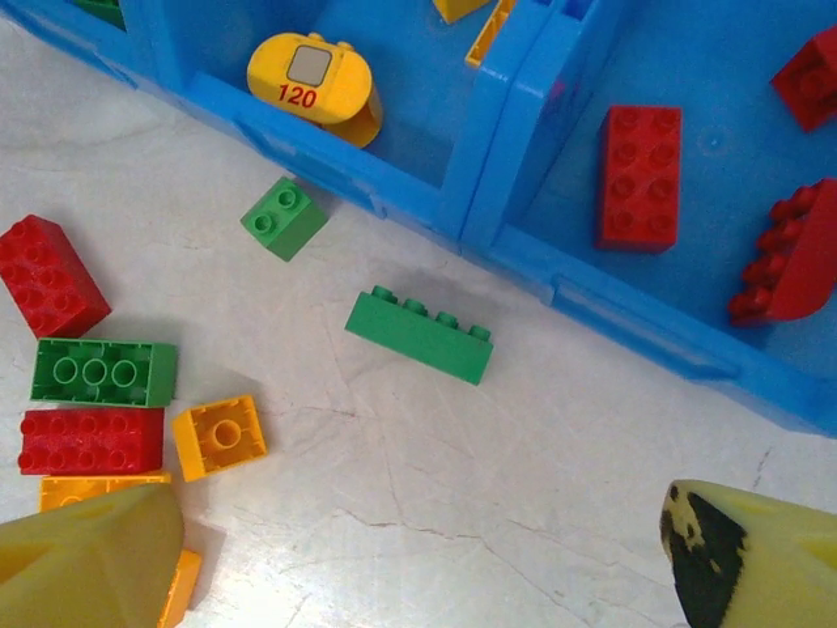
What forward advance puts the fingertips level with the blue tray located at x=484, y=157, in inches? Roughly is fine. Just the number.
4

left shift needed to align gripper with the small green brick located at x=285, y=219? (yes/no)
Yes

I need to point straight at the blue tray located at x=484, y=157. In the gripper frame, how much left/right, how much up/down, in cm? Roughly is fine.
2 to the right; 5 up

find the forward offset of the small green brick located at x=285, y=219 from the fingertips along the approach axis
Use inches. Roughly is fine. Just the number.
7

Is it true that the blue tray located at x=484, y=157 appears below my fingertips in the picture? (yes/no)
No

